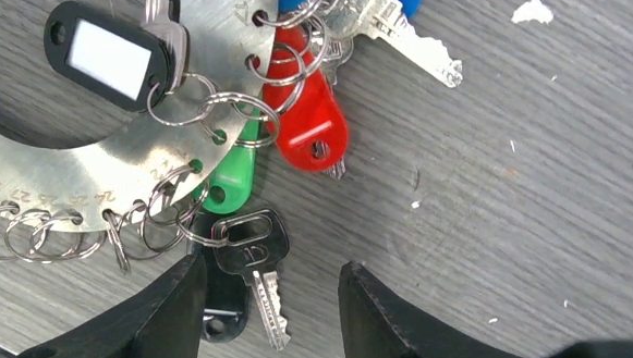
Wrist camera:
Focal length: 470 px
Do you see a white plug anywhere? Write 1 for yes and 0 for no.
0

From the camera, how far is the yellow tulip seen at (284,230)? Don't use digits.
not in frame

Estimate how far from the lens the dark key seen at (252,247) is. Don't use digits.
fifteen centimetres

